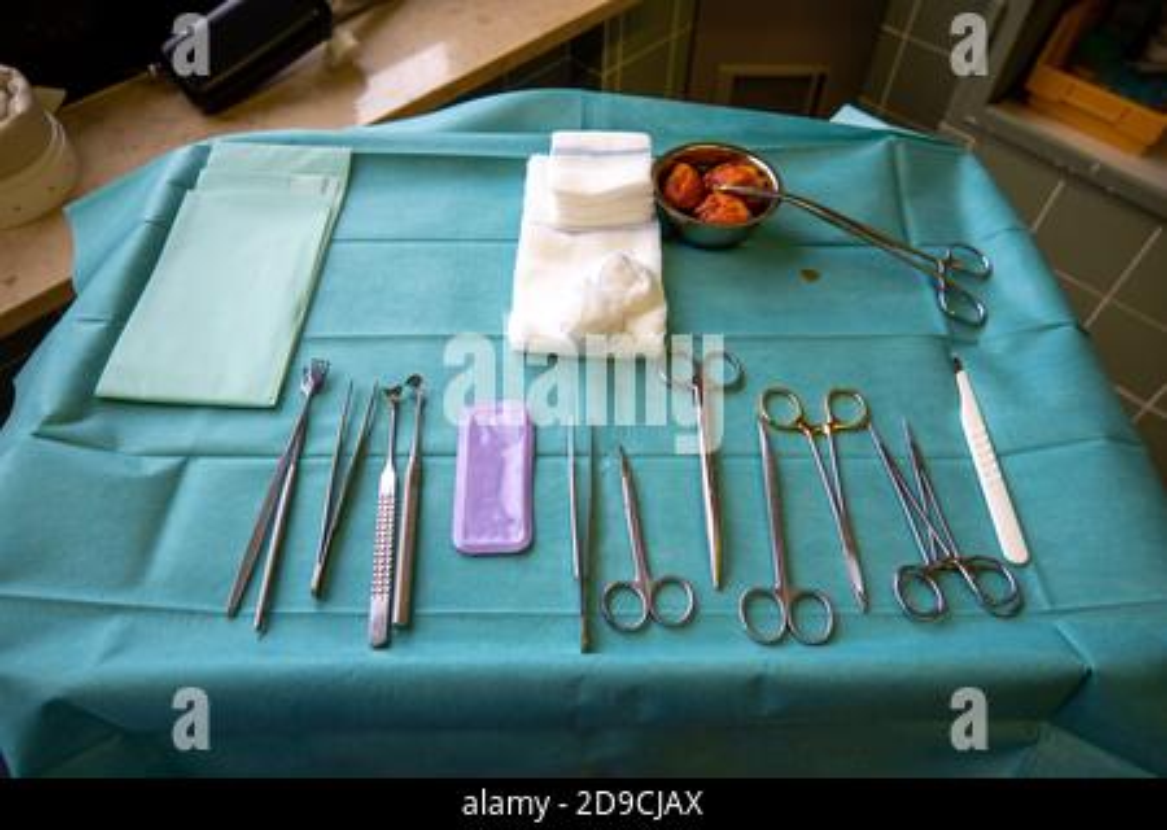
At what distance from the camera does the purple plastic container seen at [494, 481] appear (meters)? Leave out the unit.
0.540
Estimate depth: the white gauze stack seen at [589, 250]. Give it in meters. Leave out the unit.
0.637
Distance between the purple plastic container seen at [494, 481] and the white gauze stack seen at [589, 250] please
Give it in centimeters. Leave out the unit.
19.2
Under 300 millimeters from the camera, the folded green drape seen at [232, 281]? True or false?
False
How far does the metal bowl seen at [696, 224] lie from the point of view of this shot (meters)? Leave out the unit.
0.631
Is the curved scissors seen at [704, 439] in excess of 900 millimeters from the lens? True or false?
False
